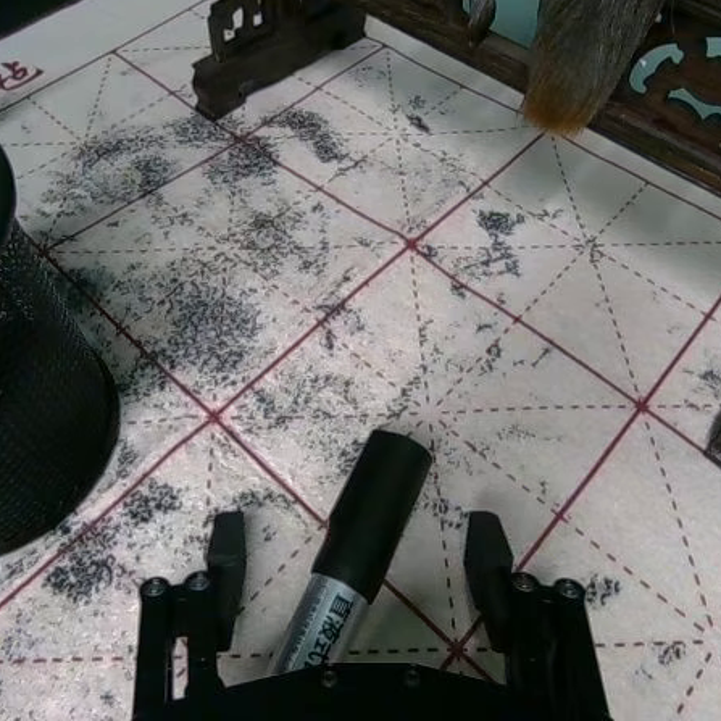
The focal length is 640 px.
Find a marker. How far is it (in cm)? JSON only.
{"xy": [368, 520], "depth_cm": 17.3}
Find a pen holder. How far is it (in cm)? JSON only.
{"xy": [2, 407], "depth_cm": 14.9}
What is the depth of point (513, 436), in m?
0.203
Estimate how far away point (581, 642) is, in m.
0.122
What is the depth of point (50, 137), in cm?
28.7
